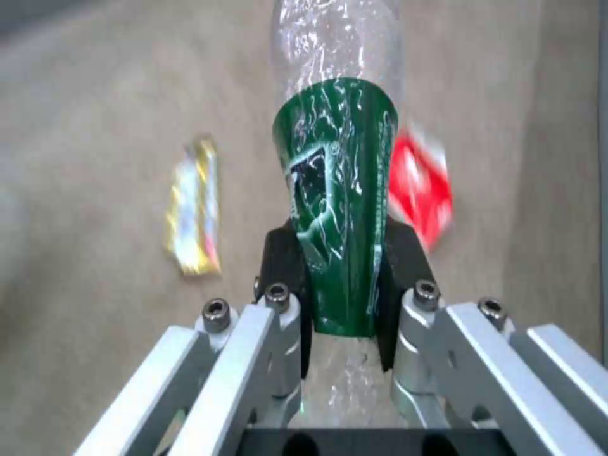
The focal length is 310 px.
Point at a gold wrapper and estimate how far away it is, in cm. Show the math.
Location: (193, 216)
Edges: (170, 206), (218, 204)
Apparent size = √((218 − 170)² + (206 − 204)²) = 48 px
True size ≈ 7.2 cm
Depth = focal length × true size ÷ apparent size = 310 × 7.2 ÷ 48 = 46.5 cm
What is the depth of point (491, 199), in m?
0.52
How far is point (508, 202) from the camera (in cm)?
52.1
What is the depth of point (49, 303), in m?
0.41
